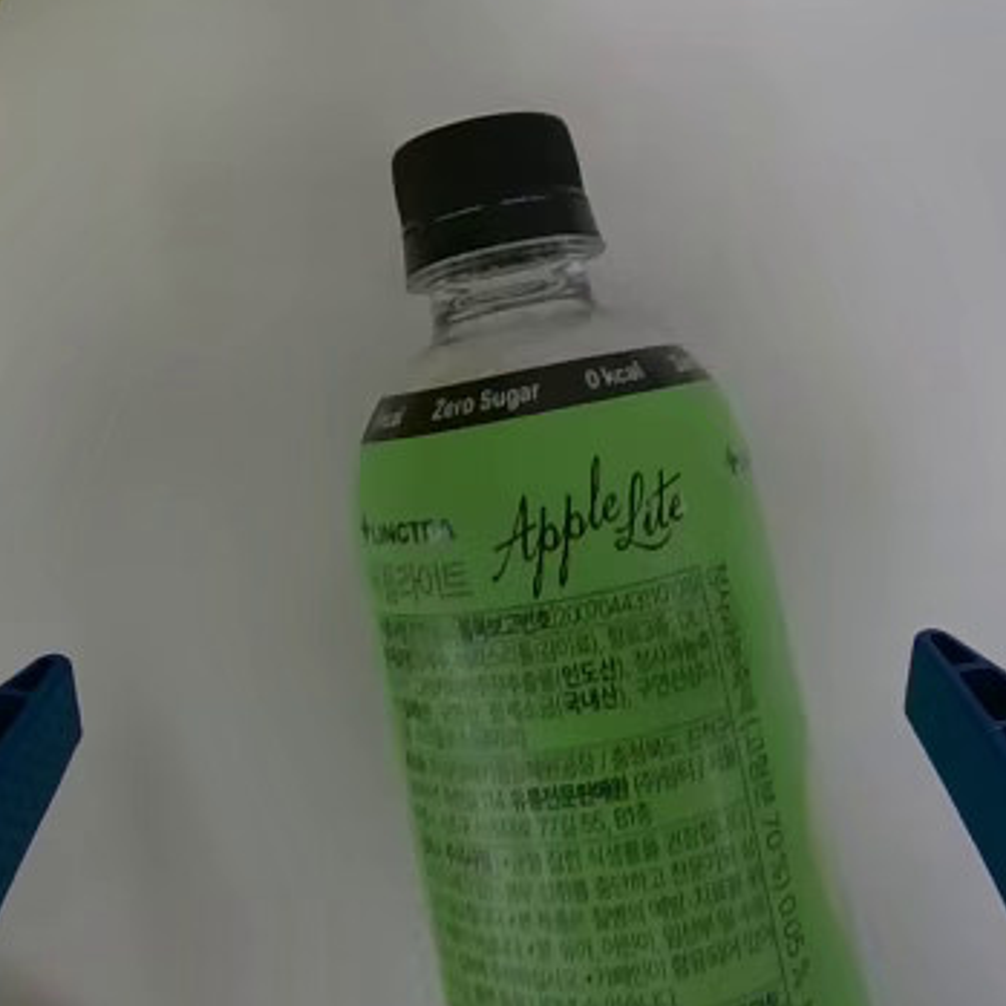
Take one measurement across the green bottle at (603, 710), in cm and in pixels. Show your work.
Actual span ≈ 5.8 cm
Edge pixels: (398, 752), (794, 673)
Span in the image = sqrt((794 - 398)^2 + (752 - 673)^2) = 404 px
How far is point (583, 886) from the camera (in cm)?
14.6
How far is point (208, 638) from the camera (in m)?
0.210
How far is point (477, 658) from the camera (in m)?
0.152
